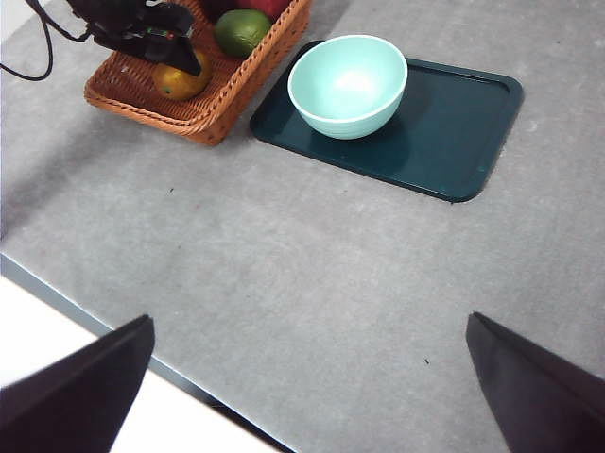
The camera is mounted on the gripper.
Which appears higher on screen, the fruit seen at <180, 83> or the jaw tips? The fruit seen at <180, 83>
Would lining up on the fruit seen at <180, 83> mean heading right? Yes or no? No
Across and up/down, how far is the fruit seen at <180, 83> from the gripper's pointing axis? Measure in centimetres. Left: 15.0 centimetres, up: 4.6 centimetres
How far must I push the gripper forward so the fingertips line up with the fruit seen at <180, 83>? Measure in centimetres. Approx. 41.4 centimetres
